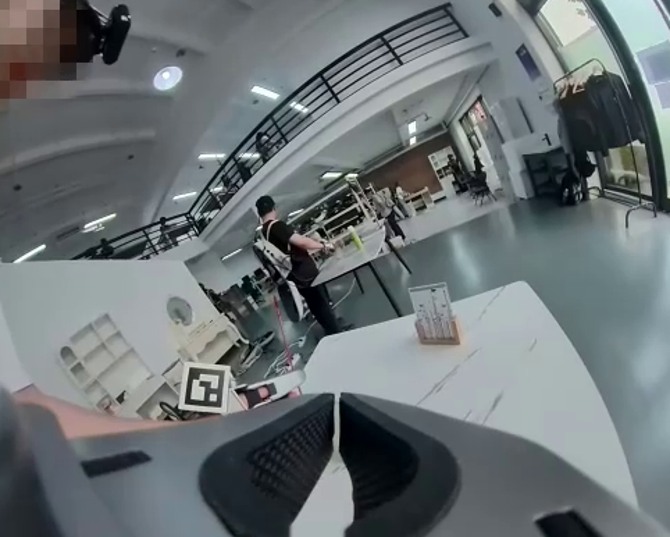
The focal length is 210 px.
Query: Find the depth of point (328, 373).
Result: ~0.57 metres.
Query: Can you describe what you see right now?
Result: I see my dark gripper jaws in front of a white marbled table in a large, bright workshop, with a person in black working at another table and a railed balcony above.
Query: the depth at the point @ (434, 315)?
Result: ~0.45 metres.
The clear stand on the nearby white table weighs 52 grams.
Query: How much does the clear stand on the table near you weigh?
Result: 52 grams
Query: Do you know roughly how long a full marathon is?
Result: About 42 kilometres
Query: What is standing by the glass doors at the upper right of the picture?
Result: A rack of dark clothes
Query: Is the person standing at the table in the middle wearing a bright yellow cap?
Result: No, the cap is black
